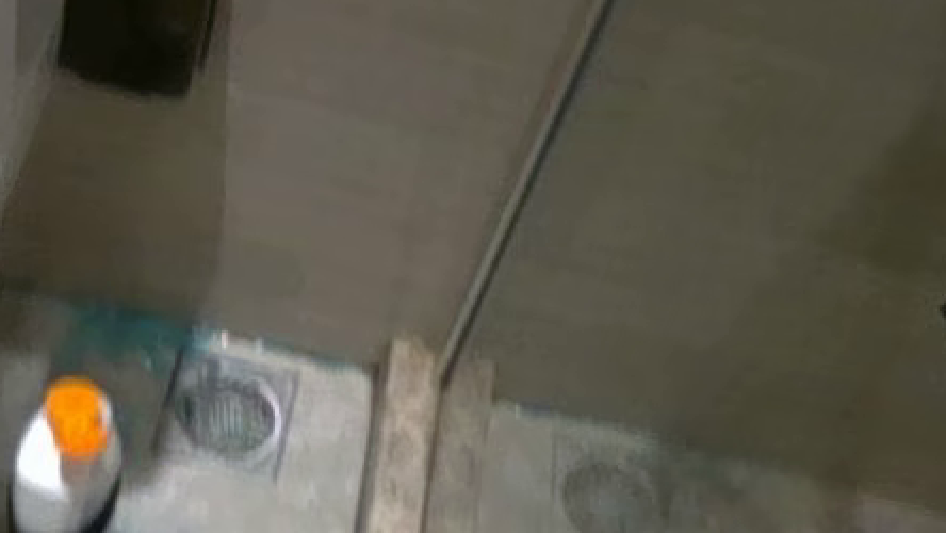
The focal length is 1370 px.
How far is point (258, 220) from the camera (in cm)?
103.6
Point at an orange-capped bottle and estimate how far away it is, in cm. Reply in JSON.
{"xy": [60, 512], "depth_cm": 81.3}
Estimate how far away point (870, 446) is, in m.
1.09
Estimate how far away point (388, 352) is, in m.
1.12
